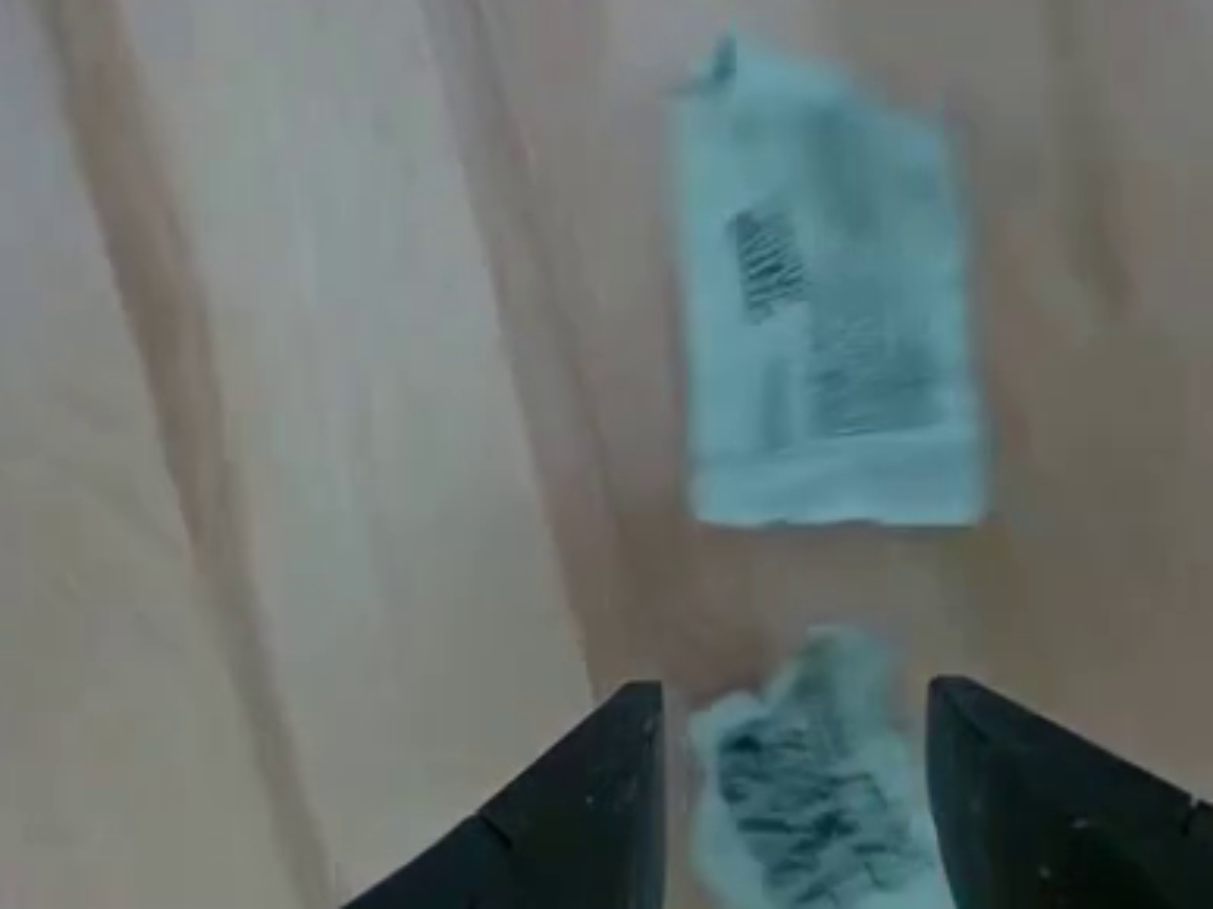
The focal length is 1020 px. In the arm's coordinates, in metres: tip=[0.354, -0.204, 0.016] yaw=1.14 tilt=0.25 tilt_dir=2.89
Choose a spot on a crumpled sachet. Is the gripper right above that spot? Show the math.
Crumpled sachet: pixel (819, 854)
Going straight down, the gripper lands at: (782, 669)
Error right in the image ≈ 0.005 m
Error up in the image ≈ -0.022 m
Image right, in the arm's axes = (cos(yaw), sin(yaw)) = (cos(1.14), sin(1.14)) = (0.418, 0.909)
Image up, in the arm's axes = (-sin(yaw), cos(yaw)) = (-0.909, 0.418)
Move = error right × image right + error up × image up = 0.005 × (0.418, 0.909) + (-0.022) × (-0.909, 0.418) = (0.022, -0.005) m
Target = tip + move = (0.354, -0.204) + (0.022, -0.005) = (0.376, -0.209) m
Distance to move = √(0.022² + (-0.005)²) = 0.023 m
Lined up (within 0.02 m)? 0.023 ≥ 0.02, so no
